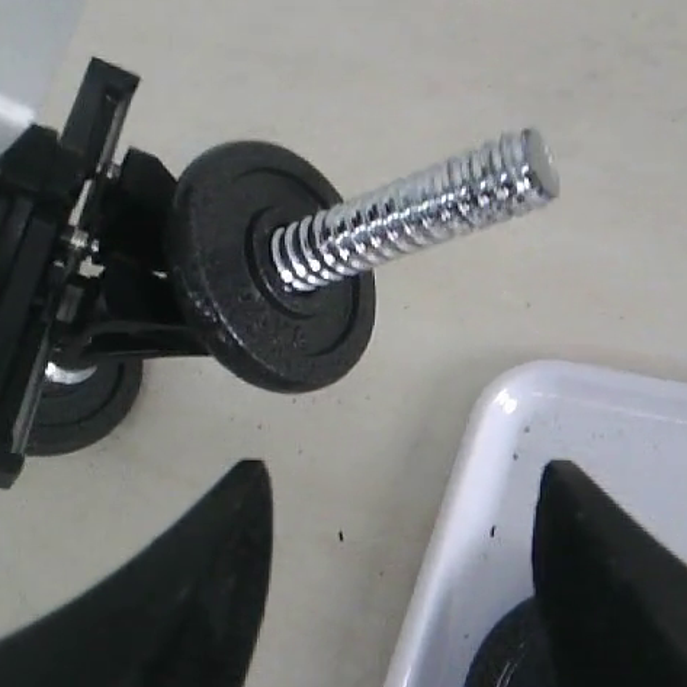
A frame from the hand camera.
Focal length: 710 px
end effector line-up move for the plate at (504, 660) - right: 3.3 centimeters, then down: 11.7 centimeters
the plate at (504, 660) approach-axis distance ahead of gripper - 8.2 centimeters
